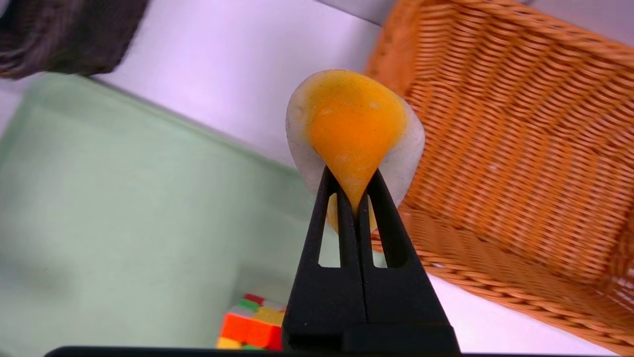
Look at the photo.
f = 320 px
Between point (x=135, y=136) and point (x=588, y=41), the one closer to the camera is point (x=588, y=41).
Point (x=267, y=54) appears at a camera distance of 13 inches.
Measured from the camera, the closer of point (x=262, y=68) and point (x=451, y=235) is point (x=451, y=235).
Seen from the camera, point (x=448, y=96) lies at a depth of 12 inches.
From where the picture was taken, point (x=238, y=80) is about 13 inches away.
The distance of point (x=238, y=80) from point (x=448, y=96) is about 8 inches.
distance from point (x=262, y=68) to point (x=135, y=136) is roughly 6 inches
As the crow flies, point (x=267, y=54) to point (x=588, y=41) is 10 inches.
